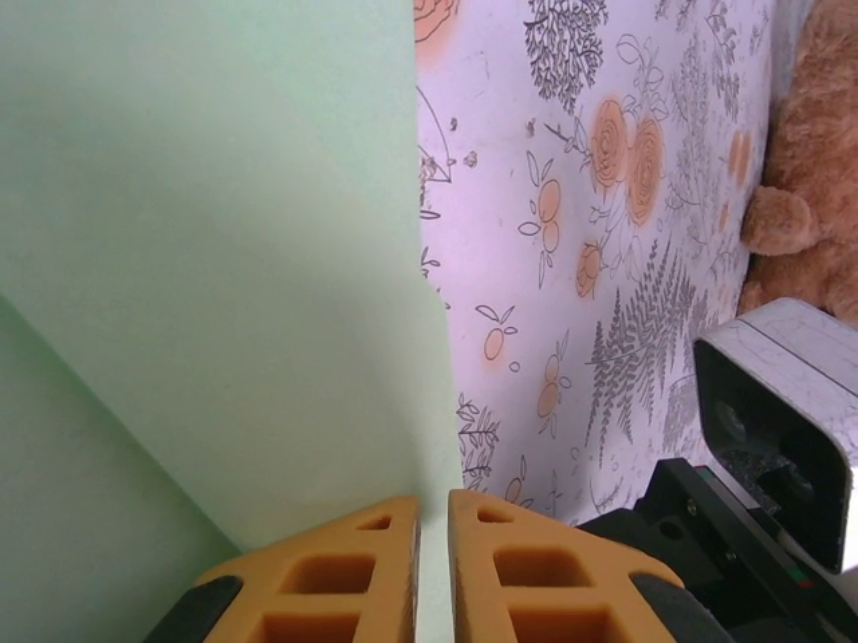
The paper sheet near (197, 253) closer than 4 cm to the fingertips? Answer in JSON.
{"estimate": false}
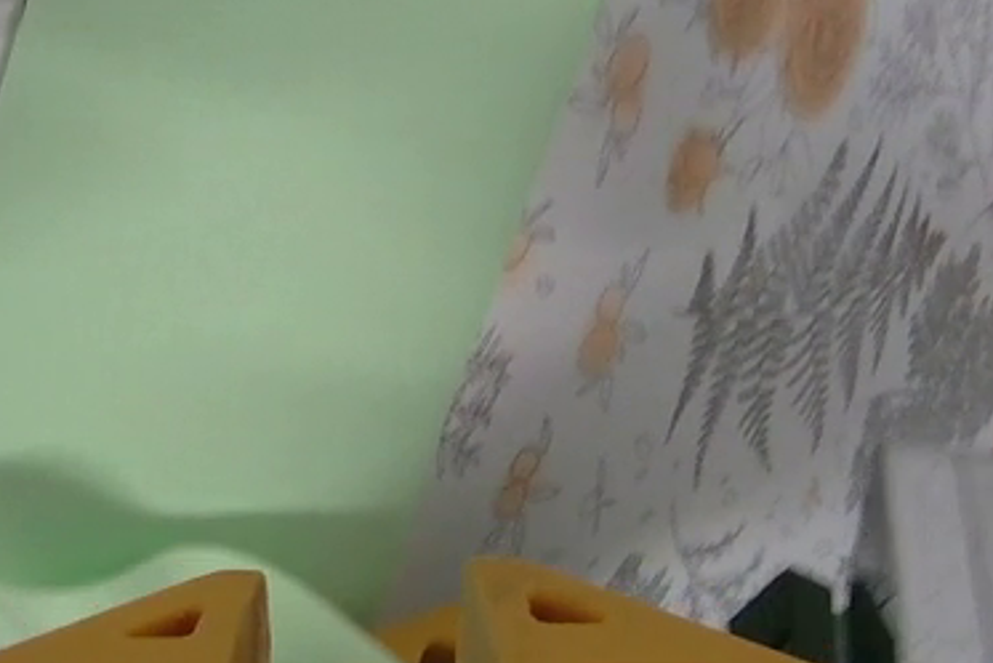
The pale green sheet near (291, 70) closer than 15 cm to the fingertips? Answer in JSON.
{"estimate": true}
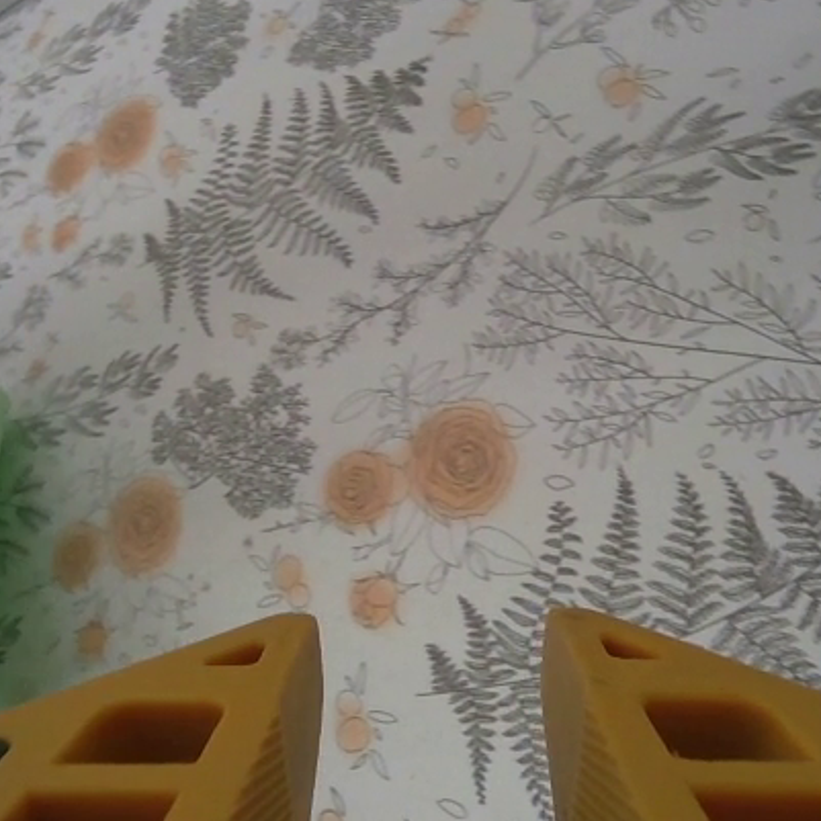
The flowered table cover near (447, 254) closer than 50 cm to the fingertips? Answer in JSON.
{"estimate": true}
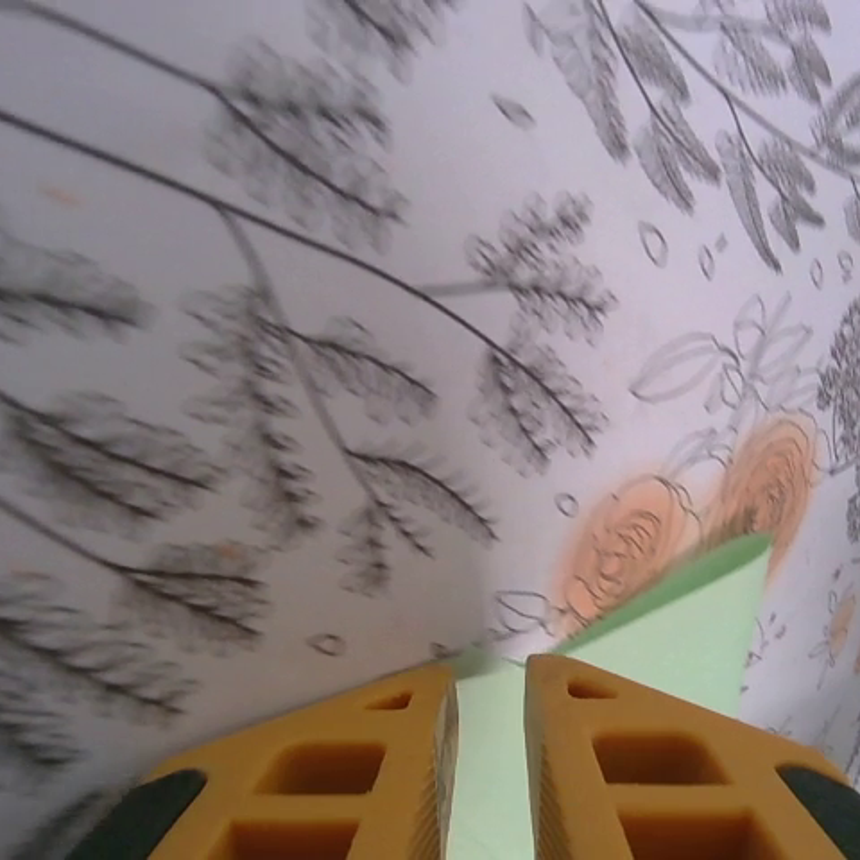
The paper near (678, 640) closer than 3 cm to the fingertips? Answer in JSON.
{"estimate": false}
